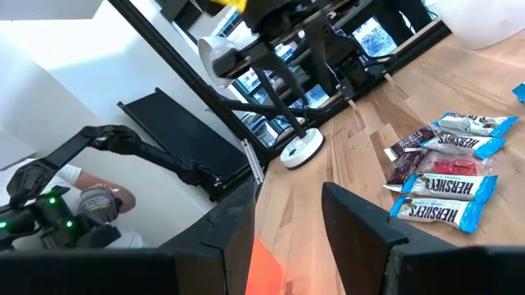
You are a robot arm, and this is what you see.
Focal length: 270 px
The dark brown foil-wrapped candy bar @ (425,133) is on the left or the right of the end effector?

Right.

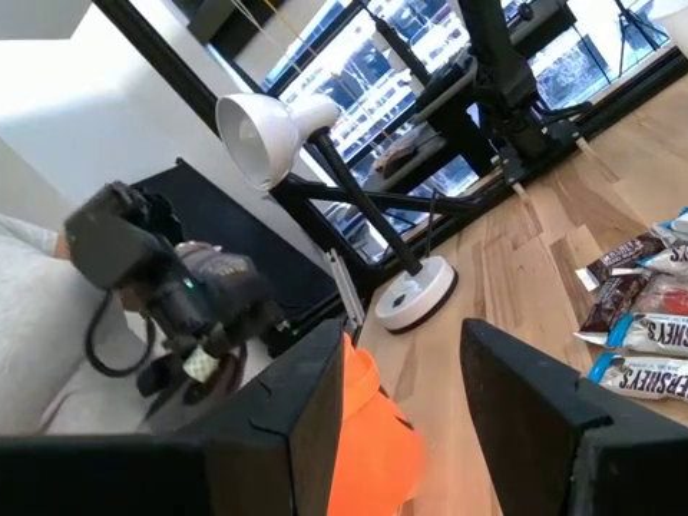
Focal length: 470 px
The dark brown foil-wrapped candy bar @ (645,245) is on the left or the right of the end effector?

Right.

